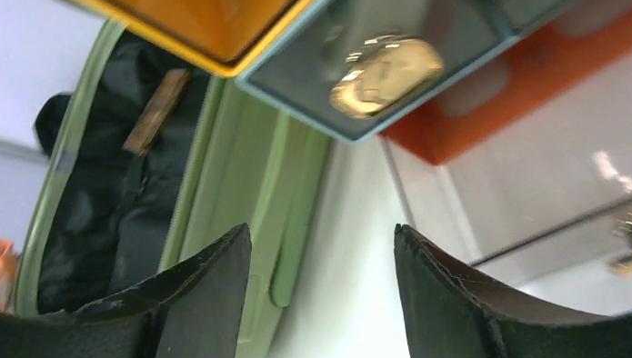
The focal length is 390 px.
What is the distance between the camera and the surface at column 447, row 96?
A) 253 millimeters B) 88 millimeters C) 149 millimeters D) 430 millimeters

A

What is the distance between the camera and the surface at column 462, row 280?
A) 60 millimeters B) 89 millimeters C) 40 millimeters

B

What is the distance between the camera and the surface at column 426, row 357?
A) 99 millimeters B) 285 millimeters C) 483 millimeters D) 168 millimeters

A

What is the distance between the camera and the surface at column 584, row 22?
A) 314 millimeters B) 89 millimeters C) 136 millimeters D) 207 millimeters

D

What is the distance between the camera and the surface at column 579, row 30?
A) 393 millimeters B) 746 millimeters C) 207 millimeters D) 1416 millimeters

C

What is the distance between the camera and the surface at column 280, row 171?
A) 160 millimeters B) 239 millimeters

B

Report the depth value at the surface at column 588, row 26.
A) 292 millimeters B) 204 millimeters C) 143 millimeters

B

